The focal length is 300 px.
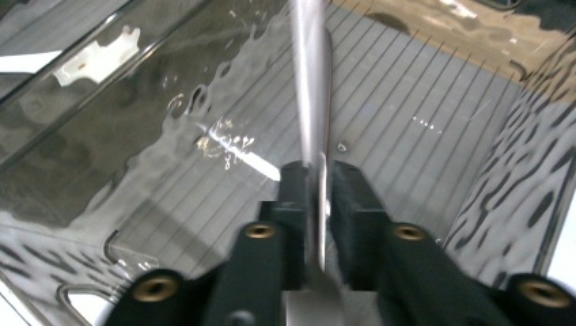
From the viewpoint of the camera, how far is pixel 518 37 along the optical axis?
184mm

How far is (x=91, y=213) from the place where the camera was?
163 millimetres

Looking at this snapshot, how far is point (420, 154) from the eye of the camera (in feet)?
0.586

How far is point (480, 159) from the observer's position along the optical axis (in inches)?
6.94

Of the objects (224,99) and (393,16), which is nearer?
(224,99)

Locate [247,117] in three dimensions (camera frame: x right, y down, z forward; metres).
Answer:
(-0.025, -0.030, 0.187)

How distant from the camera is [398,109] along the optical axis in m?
0.191

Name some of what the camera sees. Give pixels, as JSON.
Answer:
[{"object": "metal utensil", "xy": [309, 88]}]

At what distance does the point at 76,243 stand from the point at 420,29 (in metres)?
0.260

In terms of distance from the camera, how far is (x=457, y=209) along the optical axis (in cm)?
16.5

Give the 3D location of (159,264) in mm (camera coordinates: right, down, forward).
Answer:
(-67, 53, 155)

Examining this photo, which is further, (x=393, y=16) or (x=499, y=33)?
(x=393, y=16)

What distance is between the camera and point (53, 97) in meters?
0.113

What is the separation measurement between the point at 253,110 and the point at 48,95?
0.344 feet

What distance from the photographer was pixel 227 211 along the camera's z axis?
16.6 cm

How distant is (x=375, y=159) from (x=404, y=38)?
0.102 metres

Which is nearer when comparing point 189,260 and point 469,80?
point 189,260

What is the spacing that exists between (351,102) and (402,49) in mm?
61
